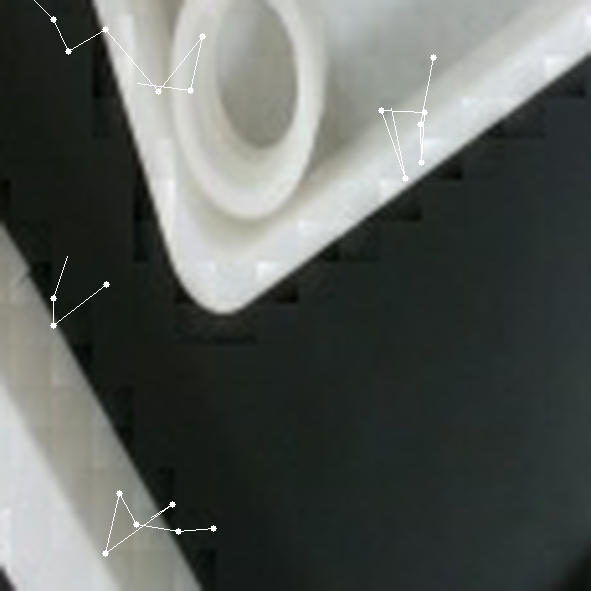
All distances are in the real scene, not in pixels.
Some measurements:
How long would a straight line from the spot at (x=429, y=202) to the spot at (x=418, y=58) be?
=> 0.8 inches
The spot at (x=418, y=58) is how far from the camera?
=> 8.0 inches
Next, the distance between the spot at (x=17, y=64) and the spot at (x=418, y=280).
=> 4.2 inches
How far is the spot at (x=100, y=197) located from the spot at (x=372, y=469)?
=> 3.3 inches
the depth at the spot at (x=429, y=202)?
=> 8.3 inches
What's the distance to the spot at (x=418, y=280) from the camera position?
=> 8.4 inches
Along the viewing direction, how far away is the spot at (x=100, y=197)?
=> 8.7 inches
